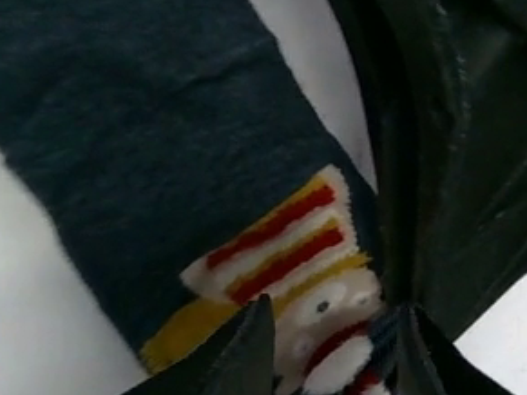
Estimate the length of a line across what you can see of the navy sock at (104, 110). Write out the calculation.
Real span ≈ 8.0 cm
Edge pixels: (16, 174), (249, 7)
Span in the image = sqrt((249 - 16)^2 + (174 - 7)^2) = 287 px
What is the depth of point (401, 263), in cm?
18.2
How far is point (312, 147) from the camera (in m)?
0.211
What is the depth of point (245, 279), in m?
0.188
